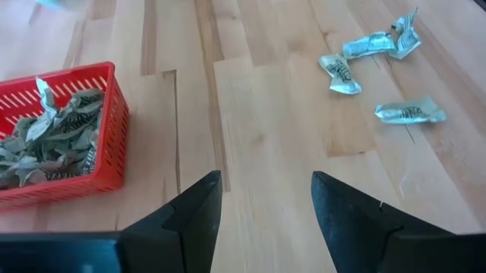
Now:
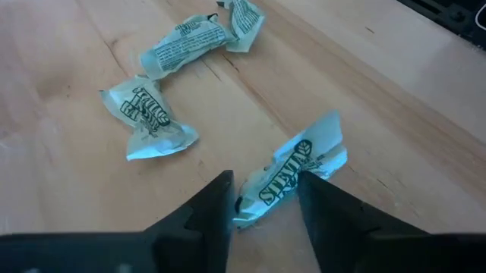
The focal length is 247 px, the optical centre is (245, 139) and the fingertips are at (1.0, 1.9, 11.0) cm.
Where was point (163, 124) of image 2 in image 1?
[347, 79]
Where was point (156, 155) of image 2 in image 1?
[341, 91]
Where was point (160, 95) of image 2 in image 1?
[348, 66]
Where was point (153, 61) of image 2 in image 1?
[348, 49]
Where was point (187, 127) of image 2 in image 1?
[357, 85]
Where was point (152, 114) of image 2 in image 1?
[343, 73]
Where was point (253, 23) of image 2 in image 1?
[411, 44]
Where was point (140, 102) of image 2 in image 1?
[337, 66]
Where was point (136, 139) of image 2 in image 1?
[335, 81]
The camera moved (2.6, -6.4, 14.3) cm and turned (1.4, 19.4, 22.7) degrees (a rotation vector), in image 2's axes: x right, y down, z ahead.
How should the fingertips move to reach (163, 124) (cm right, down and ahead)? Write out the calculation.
Same point in image 1: (347, 79)
Lens distortion: small
With the camera's turn undone = (347, 79) rotated by (-1.4, -19.4, -22.7) degrees = (233, 72)
Shift in x = 233 − 163 = 70 px
Pixels from centre = 233 − 245 = -12 px
Depth = (focal length × move right − pixels from centre × move ahead) / shift = (247 × 2.6 − (-12) × 14.3) / 70 = (642.2 − (-171.6)) / 70 = 813.8 / 70 = 11.6 cm
Right of the camera = (x − centre x) × depth / focal length = (163 − 245) × 11.6 / 247 = -3.9 cm
Down from the camera = (y − centre y) × depth / focal length = (124 − 139) × 11.6 / 247 = -0.7 cm
From the fingertips = (right, down, depth) − fingertips = (-3.9, -0.7, 11.6) − (1.0, 1.9, 11.0) = (-4.9, -2.6, 0.6) cm
Between the fingers? no
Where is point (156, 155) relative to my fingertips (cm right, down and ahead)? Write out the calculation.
Same point in image 1: (341, 91)
Lens distortion: small
With the camera's turn undone = (341, 91) rotated by (-1.4, -19.4, -22.7) degrees = (232, 84)
Shift in x = 232 − 156 = 76 px
Pixels from centre = 232 − 245 = -13 px
Depth = (focal length × move right − pixels from centre × move ahead) / shift = (247 × 2.6 − (-13) × 14.3) / 76 = (642.2 − (-185.9)) / 76 = 828.1 / 76 = 10.9 cm
Right of the camera = (x − centre x) × depth / focal length = (156 − 245) × 10.9 / 247 = -3.9 cm
Down from the camera = (y − centre y) × depth / focal length = (155 − 139) × 10.9 / 247 = 0.7 cm
From the fingertips = (right, down, depth) − fingertips = (-3.9, 0.7, 10.9) − (1.0, 1.9, 11.0) = (-4.9, -1.2, -0.1) cm
Between the fingers? maybe
